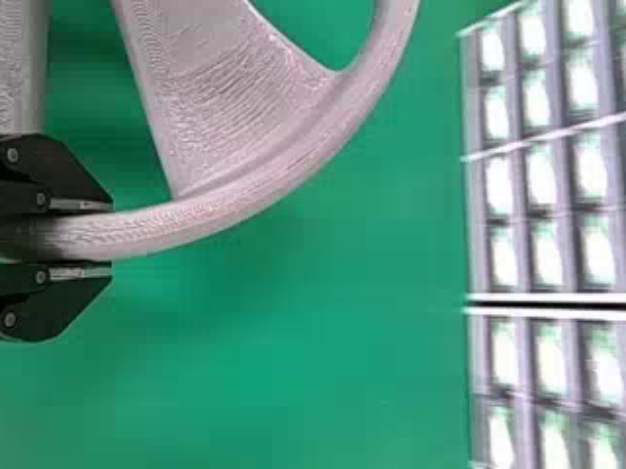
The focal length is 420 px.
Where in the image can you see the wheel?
[257, 184]

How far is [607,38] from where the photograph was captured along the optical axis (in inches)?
15.45

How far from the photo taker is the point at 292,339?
1.059ft

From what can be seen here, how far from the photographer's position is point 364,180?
1.289 feet

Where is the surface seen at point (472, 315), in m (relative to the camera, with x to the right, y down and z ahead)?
(0.164, 0.084, 0.449)

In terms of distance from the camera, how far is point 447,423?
0.409 metres

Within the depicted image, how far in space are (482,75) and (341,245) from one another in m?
0.275

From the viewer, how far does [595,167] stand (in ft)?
1.267

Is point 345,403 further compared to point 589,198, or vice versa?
point 589,198

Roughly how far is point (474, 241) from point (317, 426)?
0.262 m

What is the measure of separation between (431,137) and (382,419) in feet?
0.936

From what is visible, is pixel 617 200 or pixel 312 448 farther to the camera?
pixel 617 200

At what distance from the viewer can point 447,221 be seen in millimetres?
454

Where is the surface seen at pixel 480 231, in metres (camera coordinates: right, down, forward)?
(0.177, -0.003, 0.463)

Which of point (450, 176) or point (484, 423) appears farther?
point (450, 176)

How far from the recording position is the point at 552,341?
38.8 cm

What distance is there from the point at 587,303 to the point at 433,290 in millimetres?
127

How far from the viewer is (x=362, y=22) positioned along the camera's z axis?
42.2 cm
